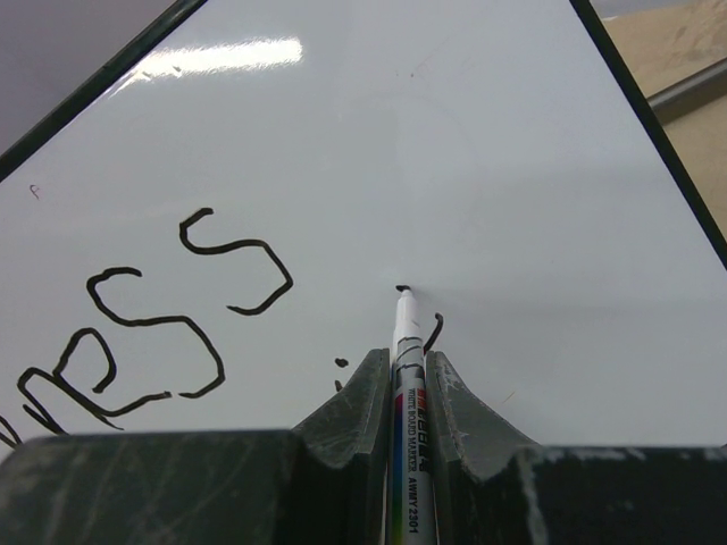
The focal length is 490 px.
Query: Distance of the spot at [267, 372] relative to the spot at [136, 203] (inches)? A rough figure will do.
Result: It comes to 3 inches.
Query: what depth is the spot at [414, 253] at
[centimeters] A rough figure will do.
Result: The depth is 19 centimeters.
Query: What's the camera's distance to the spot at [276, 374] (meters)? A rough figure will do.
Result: The depth is 0.21 meters.
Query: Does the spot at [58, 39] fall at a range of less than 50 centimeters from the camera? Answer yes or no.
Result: No.
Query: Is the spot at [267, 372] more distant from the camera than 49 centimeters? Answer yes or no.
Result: No.
